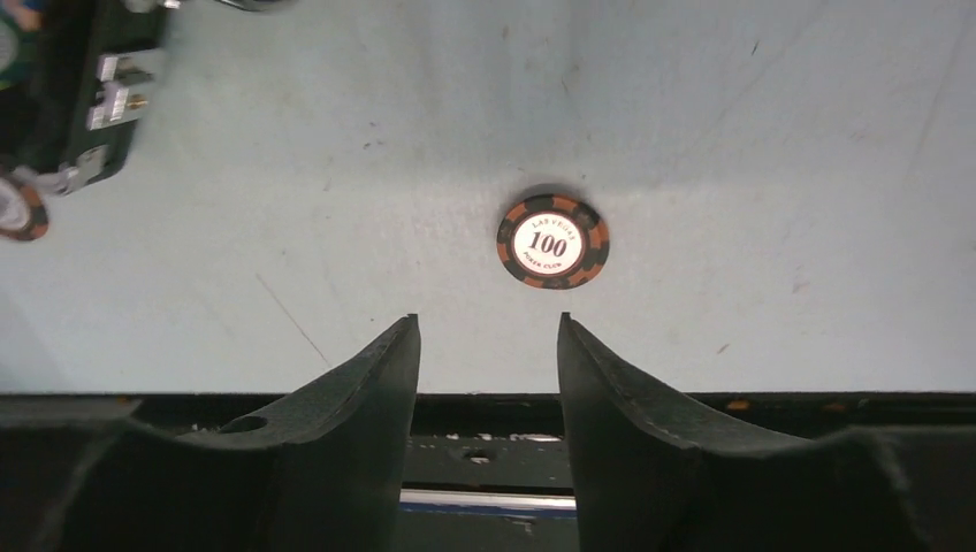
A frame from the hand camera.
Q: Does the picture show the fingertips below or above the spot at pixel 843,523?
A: above
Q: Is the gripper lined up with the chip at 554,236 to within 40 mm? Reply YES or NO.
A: YES
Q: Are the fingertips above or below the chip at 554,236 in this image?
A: below
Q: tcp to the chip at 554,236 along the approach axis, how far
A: 50 mm
